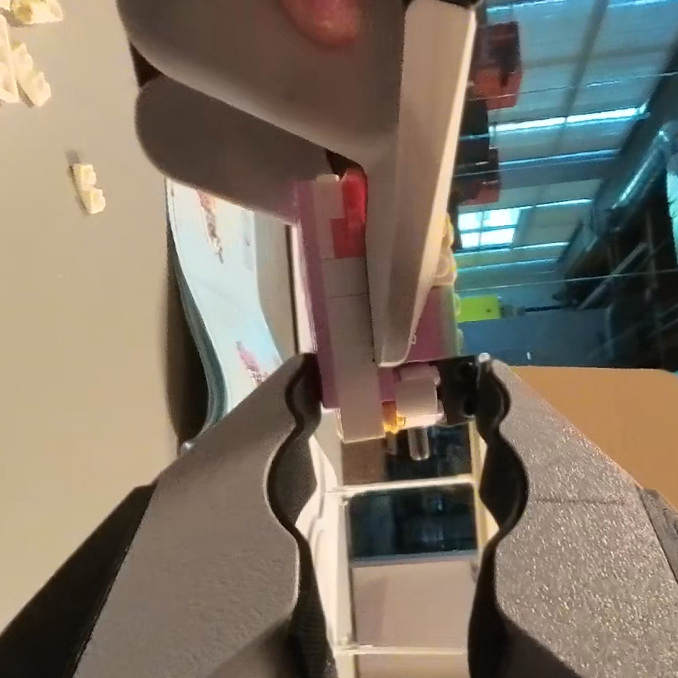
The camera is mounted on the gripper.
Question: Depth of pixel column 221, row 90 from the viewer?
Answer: 11.0 cm

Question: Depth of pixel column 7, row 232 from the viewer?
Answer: 19.6 cm

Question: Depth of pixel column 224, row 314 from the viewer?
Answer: 33.2 cm

